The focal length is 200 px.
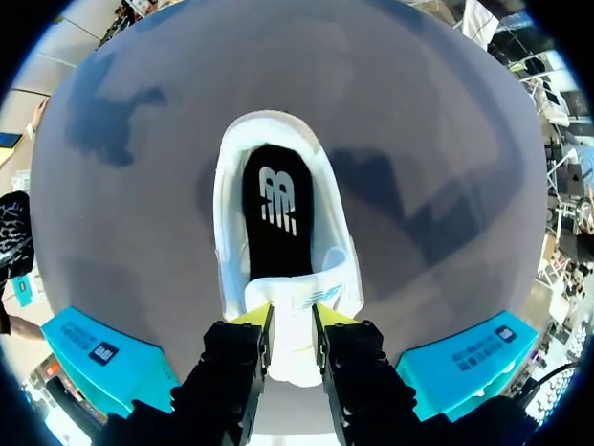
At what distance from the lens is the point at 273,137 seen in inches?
3.67

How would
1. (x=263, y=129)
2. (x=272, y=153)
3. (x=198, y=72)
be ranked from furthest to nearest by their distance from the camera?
(x=198, y=72), (x=272, y=153), (x=263, y=129)

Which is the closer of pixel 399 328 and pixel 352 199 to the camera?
pixel 352 199

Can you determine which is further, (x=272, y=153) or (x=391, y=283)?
(x=391, y=283)

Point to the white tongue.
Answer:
(294, 309)

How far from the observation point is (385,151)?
0.674 ft

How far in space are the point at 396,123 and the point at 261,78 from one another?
0.167m

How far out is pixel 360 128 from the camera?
201 mm

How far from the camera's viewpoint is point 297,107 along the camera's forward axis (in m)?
0.196

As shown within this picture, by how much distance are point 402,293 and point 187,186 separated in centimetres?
30.0

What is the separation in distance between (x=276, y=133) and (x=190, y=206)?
0.534 ft

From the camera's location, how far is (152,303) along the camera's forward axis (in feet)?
0.739

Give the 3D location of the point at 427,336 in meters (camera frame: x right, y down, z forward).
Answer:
(0.220, 0.189, 0.249)

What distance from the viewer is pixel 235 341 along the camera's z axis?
0.070 meters

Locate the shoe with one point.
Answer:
(236, 197)

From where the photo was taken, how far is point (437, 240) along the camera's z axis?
0.224 m

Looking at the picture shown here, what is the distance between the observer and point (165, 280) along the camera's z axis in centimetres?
22.0

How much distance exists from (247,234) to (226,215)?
0.047 m

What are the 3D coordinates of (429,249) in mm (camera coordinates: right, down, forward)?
(176, 34, 225)
